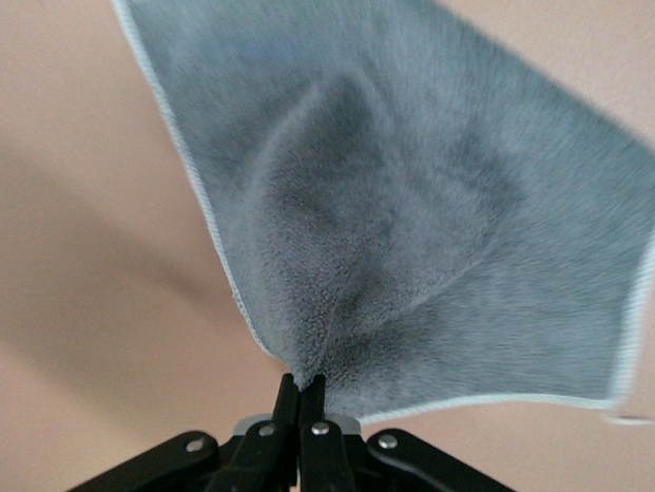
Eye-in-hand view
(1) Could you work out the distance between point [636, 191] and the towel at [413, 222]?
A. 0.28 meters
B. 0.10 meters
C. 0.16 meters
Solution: B
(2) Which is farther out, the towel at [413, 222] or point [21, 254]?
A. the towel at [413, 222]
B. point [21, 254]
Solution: B
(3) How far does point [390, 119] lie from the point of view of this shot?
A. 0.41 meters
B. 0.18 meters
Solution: B
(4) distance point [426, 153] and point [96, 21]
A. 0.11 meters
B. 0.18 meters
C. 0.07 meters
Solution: B
